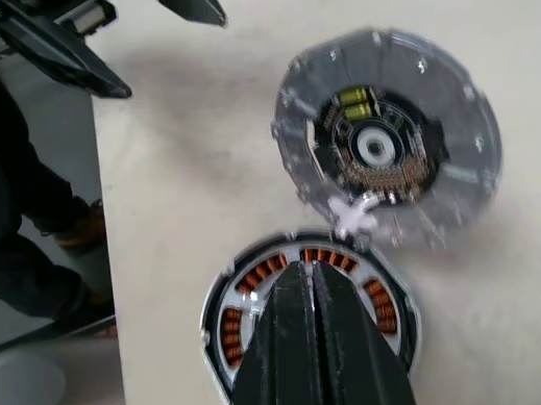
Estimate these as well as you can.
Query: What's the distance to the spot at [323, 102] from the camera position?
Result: 0.160 m
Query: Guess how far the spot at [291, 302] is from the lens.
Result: 0.080 m
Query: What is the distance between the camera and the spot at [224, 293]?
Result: 0.172 m
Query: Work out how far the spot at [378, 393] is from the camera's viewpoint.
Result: 0.063 m
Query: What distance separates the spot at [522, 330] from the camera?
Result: 0.171 m
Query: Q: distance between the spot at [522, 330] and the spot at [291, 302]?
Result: 0.141 m
